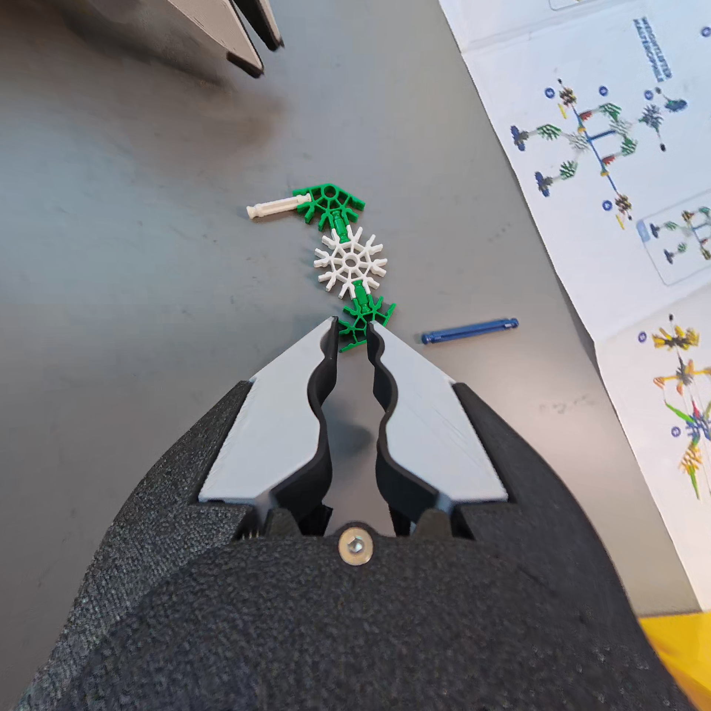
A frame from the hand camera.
1. Need to know if the spot at [631, 355] is further from the camera than the spot at [478, 496].
Yes
2. Need to know if the spot at [704, 86] is further from the camera than the spot at [183, 394].
Yes
3. Need to know if the spot at [132, 513] is further from the camera than the spot at [82, 44].
No
4. Need depth of the spot at [112, 458] from the camera.
14.0 cm
